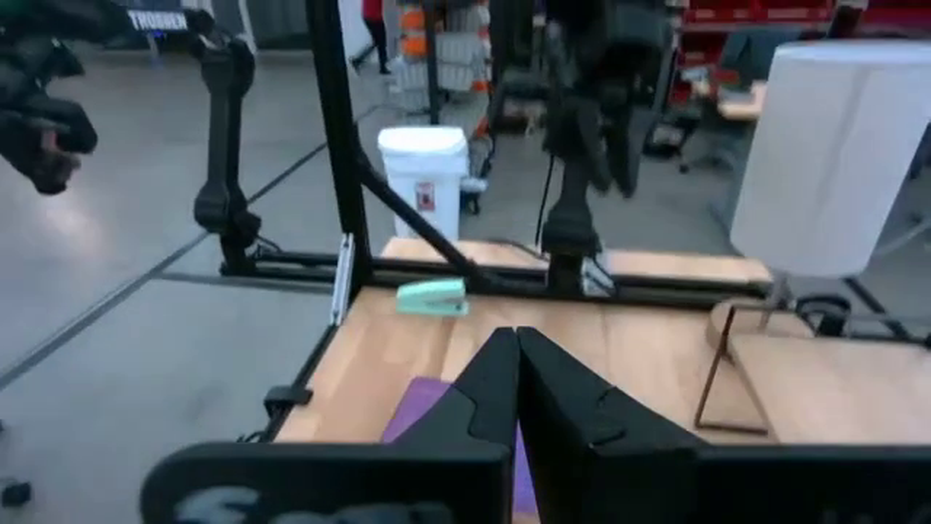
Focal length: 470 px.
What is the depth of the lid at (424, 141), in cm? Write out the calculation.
True size ≈ 43.0 cm
Opposite edges: (378, 141), (466, 141)
Apparent size = 466 − 378 = 88 px
Distance from the camera = focal length × true size / apparent size = 470 × 43.0 / 88 = 229.7 cm
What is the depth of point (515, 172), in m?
3.46
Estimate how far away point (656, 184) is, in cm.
330.3
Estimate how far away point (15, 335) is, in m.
1.99
